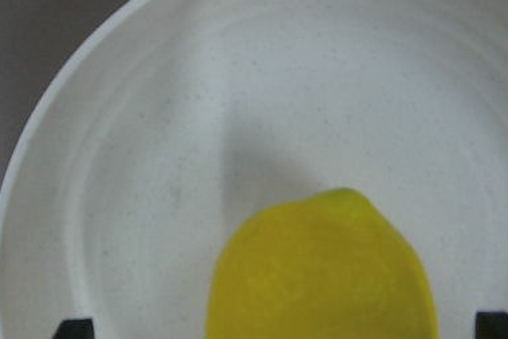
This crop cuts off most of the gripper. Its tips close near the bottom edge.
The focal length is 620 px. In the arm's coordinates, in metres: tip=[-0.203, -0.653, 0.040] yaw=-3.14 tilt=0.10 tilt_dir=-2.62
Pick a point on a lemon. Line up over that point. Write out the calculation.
Lemon: at (325, 307)
Where the gripper would land: (270, 303)
Offset right in the image ≈ 0.015 m
Offset up in the image ≈ -0.001 m
Image right, in the arm's axes = (cos(yaw), sin(yaw)) = (cos(-3.14), sin(-3.14)) = (-1.000, -0.002)
Image up, in the arm's axes = (-sin(yaw), cos(yaw)) = (0.002, -1.000)
Move = offset right · image right + offset up · image up = 0.015 · (-1.000, -0.002) + (-0.001) · (0.002, -1.000) = (-0.015, 0.001) m
Target = tip + move = (-0.203, -0.653) + (-0.015, 0.001) = (-0.218, -0.652) m
Length of the move = √((-0.015)² + 0.001²) = 0.015 m
Lined up before moving (within 0.02 m)? 0.015 < 0.02, so yes
